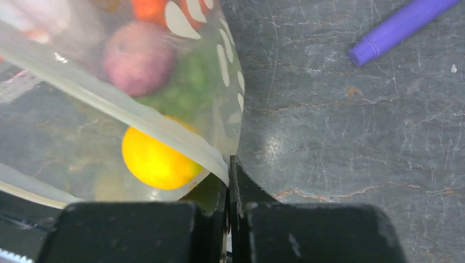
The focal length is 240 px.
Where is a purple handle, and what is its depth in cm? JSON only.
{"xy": [394, 24], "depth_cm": 27.4}
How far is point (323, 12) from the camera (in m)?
0.31
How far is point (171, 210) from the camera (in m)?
0.03
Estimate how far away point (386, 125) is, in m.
0.31
